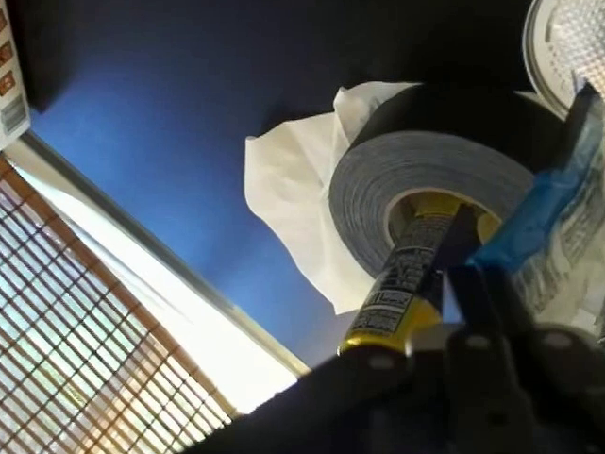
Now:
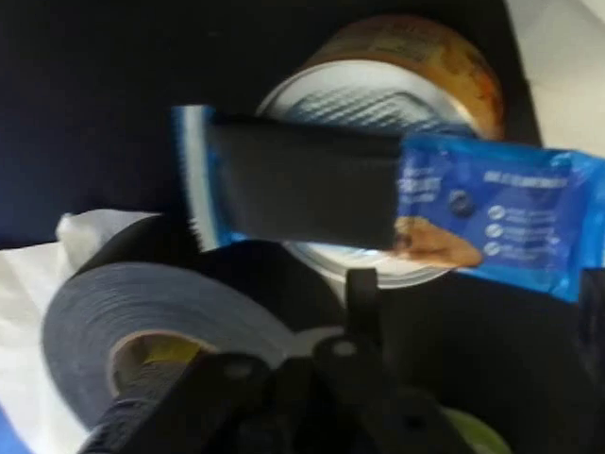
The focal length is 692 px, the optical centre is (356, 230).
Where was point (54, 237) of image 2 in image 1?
[330, 108]
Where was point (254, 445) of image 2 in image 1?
on the gripper
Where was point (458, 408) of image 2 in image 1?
out of view
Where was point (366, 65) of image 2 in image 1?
out of view
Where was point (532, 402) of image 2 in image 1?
out of view
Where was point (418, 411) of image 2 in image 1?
on the gripper
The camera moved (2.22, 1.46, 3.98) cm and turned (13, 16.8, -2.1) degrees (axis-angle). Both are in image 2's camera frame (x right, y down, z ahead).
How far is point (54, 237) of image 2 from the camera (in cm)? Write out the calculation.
Same point in image 1: (330, 108)
Lens distortion: small
With the camera's turn undone = (330, 108) rotated by (-13, -16.8, 2.1) degrees = (121, 260)
Parallax in x = 121 - 54 = 67 px
Pixels from centre = 121 - 356 = -235 px
Depth = (focal length × move right - pixels from centre × move ahead) / parallax = (692 × 2.22 - (-235) × 3.98) / 67 = (1536.24 - (-935.3)) / 67 = 2471.54 / 67 = 36.9 cm
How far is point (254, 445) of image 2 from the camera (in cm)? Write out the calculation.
Same point in image 1: it moves with the camera, so can't triangulate
Depth ≈ 11.2 cm
